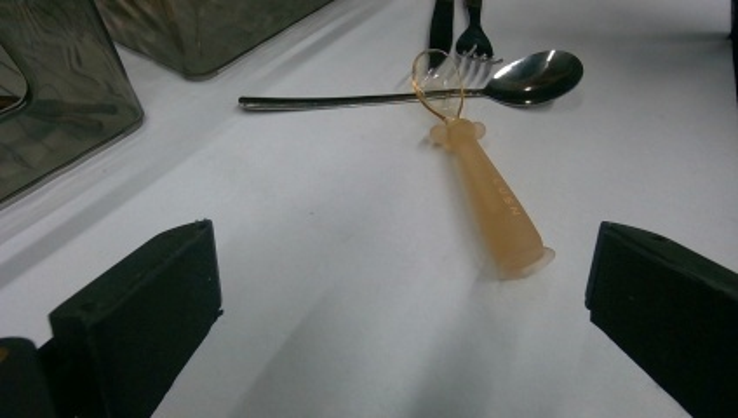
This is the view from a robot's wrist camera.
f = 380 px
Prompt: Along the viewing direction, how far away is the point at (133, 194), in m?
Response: 0.149 m

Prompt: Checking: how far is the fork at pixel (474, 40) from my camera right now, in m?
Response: 0.239 m

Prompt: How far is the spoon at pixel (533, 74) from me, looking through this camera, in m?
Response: 0.202 m

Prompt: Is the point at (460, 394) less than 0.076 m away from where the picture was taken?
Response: no

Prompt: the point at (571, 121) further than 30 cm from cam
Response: no

